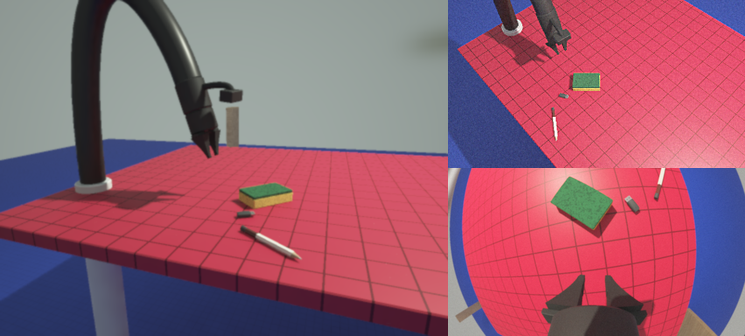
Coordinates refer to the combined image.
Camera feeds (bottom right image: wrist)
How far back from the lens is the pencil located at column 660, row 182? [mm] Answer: About 183mm
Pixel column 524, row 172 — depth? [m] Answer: About 0.197m
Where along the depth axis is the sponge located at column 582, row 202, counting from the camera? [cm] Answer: About 18.2cm
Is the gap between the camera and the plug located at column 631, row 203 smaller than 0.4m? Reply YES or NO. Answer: YES
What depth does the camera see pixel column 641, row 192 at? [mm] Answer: About 199mm
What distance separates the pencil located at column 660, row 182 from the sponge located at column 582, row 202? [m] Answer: About 0.187m
